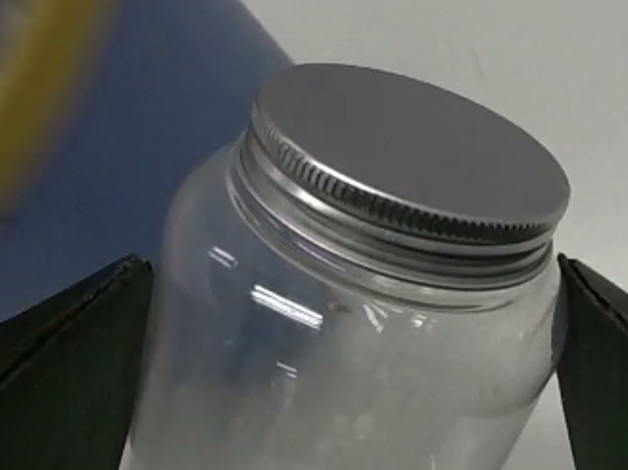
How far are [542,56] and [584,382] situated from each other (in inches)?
12.66

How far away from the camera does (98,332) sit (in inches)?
4.86

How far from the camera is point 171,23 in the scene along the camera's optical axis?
0.963 feet

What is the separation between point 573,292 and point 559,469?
25.0cm

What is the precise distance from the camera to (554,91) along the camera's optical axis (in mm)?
398

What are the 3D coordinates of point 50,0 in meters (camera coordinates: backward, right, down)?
(-0.205, -0.070, -0.063)

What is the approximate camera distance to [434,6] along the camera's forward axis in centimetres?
44.7

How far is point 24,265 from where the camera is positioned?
264 mm

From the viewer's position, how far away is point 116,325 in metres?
0.131

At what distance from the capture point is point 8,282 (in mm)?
264

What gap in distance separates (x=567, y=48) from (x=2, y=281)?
0.304m

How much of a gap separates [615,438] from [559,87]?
325mm

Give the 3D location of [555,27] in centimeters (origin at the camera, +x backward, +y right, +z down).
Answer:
(-40.6, 13.6, -11.6)

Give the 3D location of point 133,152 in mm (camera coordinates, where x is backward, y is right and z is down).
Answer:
(-285, -66, -31)

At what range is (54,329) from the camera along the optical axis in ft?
0.359

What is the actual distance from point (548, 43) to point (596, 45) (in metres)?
0.027

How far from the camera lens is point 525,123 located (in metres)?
0.401
